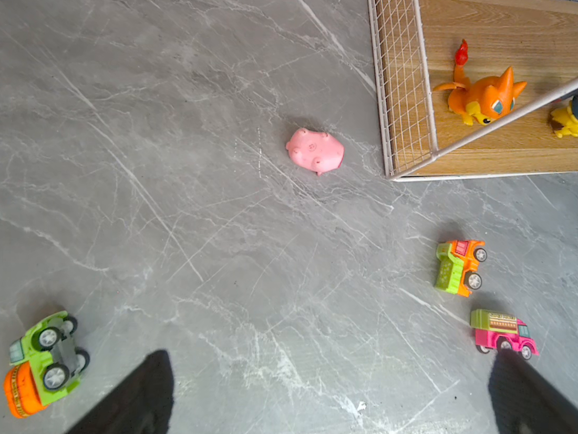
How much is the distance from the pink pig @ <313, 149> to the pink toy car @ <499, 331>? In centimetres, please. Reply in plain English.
The distance separating the pink pig @ <313, 149> and the pink toy car @ <499, 331> is roughly 21.3 cm.

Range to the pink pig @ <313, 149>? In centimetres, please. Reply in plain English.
The pink pig @ <313, 149> sits 28.5 cm from the camera.

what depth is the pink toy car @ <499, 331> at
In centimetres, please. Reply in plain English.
Along the camera's viewing axis, the pink toy car @ <499, 331> is 30.0 cm out.

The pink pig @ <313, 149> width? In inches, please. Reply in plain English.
The pink pig @ <313, 149> is approximately 1.2 in in width.

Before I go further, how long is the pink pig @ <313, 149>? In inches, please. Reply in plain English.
Tip to tip, the pink pig @ <313, 149> measures about 1.8 in.

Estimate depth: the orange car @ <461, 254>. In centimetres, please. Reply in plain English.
The estimated depth of the orange car @ <461, 254> from the camera is 30.4 cm.

